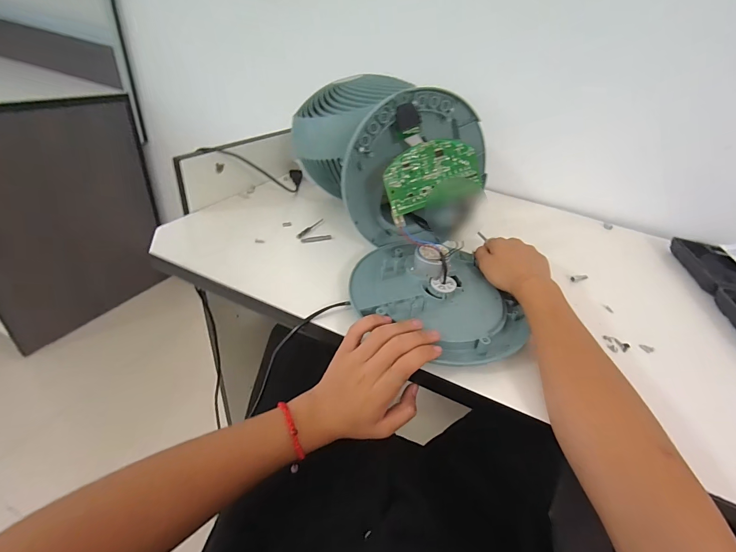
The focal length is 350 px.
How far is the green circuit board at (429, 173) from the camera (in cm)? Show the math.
Endpoints: (385, 190), (477, 155)
Physical span ≈ 13.4 cm
Span in the image = √((477 − 385)² + (190 − 155)²) = 98 px
Depth = focal length × physical span ÷ span in the image = 350 × 13.4 ÷ 98 = 47.9 cm
